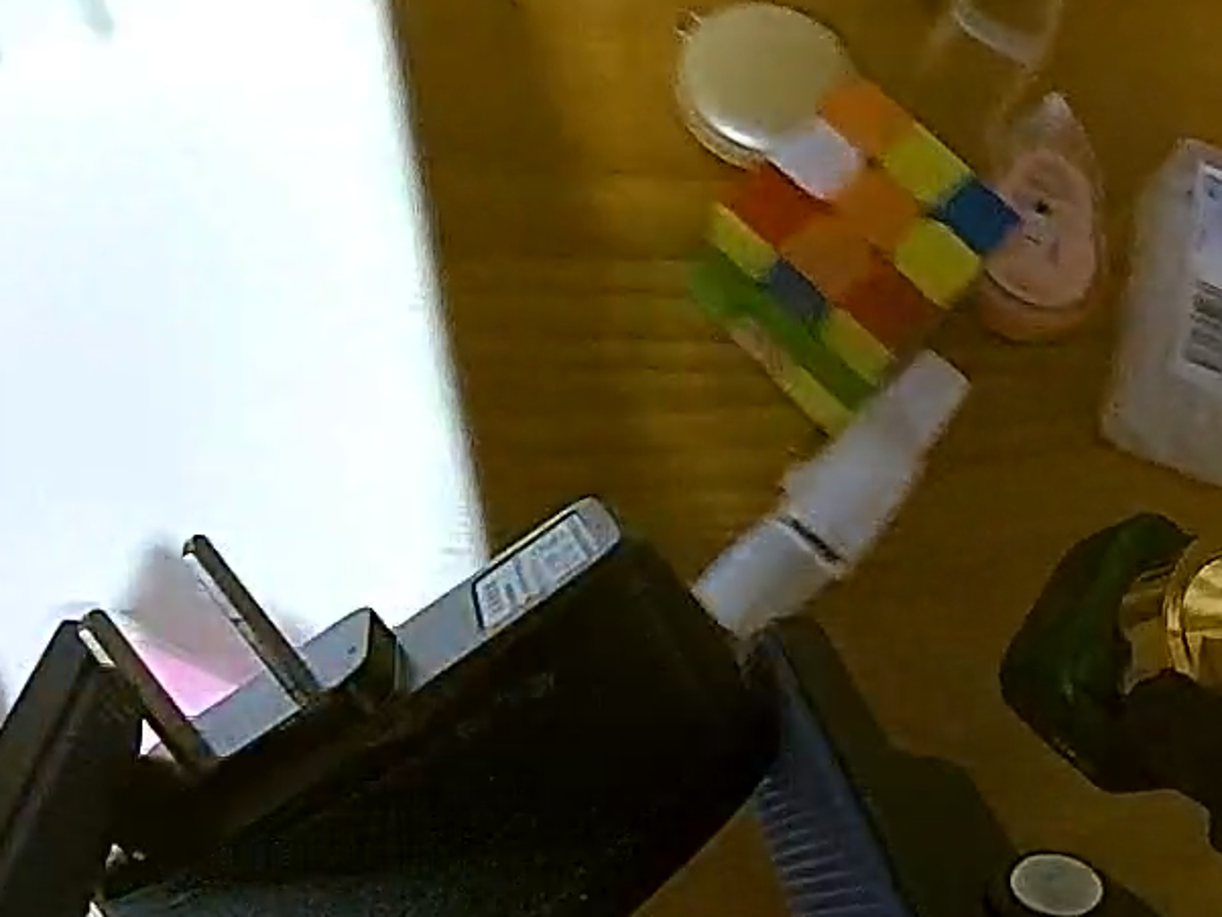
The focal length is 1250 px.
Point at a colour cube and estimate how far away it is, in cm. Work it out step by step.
Pixel: (836, 255)
Edge pixels: (759, 167), (931, 331)
Span in the image = √((931 - 759)² + (331 - 167)²) = 238 px
True span ≈ 5.6 cm
Depth = focal length × true span / span in the image = 1250 × 5.6 / 238 = 29.4 cm
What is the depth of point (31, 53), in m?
0.368
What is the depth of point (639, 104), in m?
0.359
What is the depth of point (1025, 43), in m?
0.296
